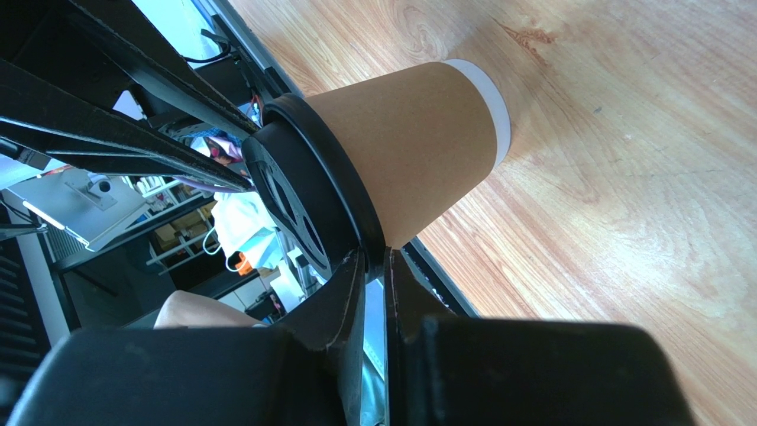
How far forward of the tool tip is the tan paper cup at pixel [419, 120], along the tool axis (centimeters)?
~4.1 centimeters.
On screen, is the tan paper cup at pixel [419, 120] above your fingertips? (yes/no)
Yes.
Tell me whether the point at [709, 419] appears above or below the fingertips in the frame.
Below.
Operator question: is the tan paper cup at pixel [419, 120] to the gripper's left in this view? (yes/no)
No.
